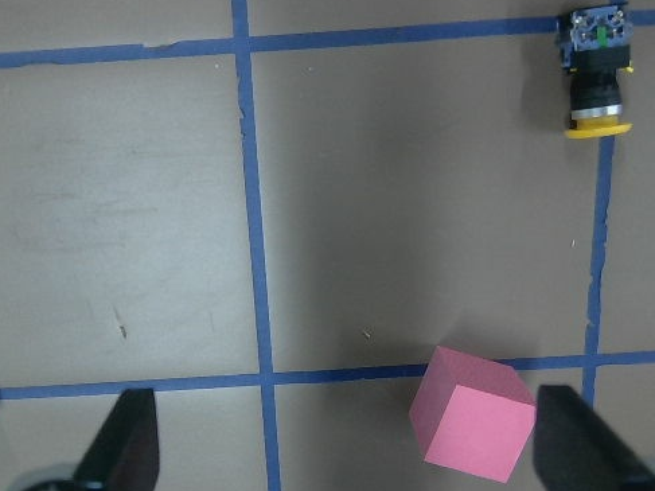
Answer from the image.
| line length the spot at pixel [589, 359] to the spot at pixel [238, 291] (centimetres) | 25.9 |
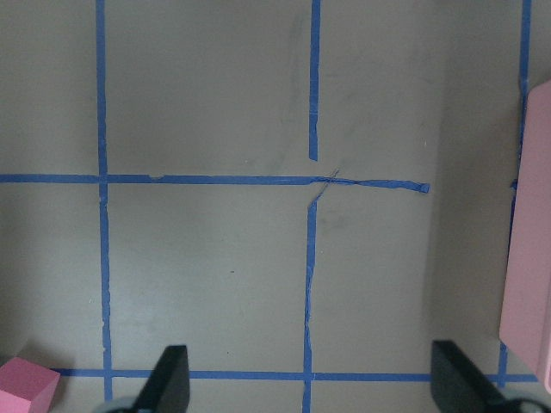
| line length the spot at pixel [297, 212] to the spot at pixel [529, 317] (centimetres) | 26.6 |
